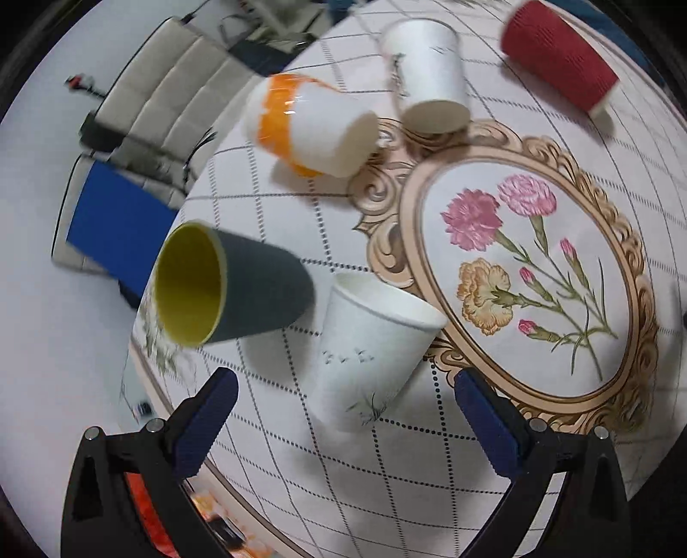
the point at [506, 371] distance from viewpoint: 6.4 inches.
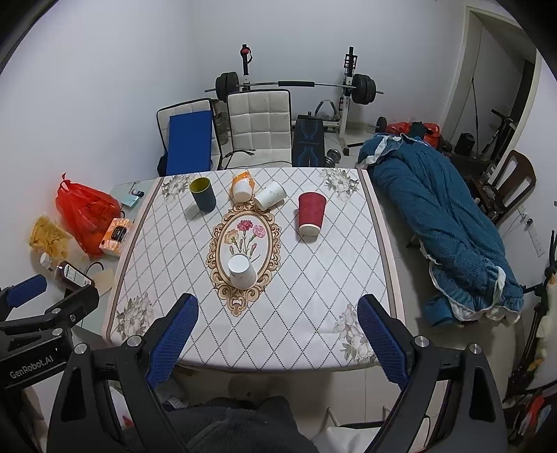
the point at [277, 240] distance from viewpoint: 25.0 inches.
